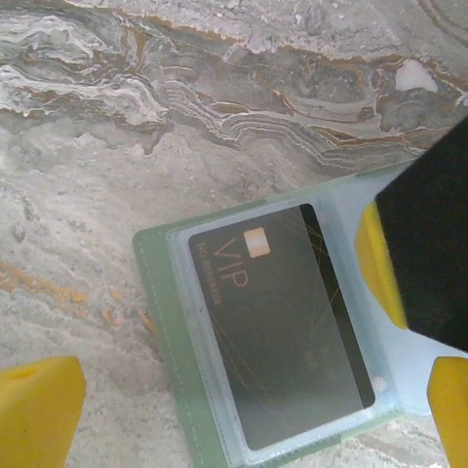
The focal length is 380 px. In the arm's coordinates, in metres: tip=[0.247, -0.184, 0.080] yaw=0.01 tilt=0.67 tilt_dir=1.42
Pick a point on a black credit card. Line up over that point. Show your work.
Black credit card: at (296, 372)
Spot straight below the gripper: (238, 355)
Offset right in the image ≈ 0.023 m
Offset up in the image ≈ -0.006 m
Image right, in the arm's axes = (cos(yaw), sin(yaw)) = (cos(0.01), sin(0.01)) = (1.000, 0.010)
Image up, in the arm's axes = (-sin(yaw), cos(yaw)) = (-0.010, 1.000)
Move = offset right × image right + offset up × image up = 0.023 × (1.000, 0.010) + (-0.006) × (-0.010, 1.000) = (0.023, -0.006) m
Goal = tip + move = (0.247, -0.184) + (0.023, -0.006) = (0.270, -0.190) m
Distance to move = √(0.023² + (-0.006)²) = 0.024 m
Already lined up (within 0.02 m)? 0.024 ≥ 0.02, so no
